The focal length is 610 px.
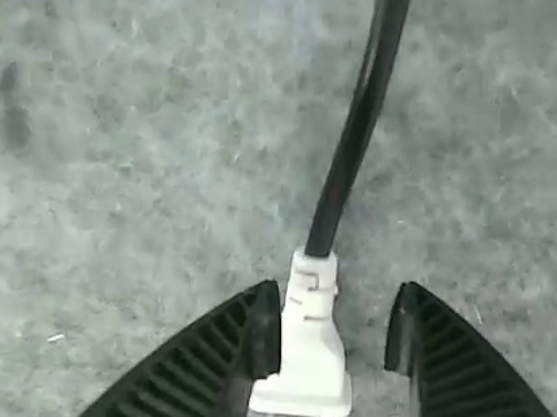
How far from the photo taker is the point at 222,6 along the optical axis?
118 millimetres

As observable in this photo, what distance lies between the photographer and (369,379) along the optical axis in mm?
150

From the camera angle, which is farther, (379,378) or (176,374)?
(379,378)

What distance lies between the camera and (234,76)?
12.3cm

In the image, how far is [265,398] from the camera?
140mm

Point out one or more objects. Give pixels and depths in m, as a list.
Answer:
- white plug (307, 356): 0.138 m

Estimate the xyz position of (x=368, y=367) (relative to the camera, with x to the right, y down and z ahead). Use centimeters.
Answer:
(2.2, 3.9, 14.8)

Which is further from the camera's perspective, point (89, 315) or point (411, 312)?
point (89, 315)

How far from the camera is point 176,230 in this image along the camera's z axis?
0.138 meters

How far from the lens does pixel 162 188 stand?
0.440ft

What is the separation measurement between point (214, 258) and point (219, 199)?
0.015m

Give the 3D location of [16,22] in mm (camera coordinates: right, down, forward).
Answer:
(-50, -36, 123)

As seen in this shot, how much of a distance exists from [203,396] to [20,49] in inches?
3.03

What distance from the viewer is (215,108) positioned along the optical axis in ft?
0.413

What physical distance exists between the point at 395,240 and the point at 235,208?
0.036m

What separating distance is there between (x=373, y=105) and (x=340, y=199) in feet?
0.070

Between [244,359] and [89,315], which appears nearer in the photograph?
[244,359]

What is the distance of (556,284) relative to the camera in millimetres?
134
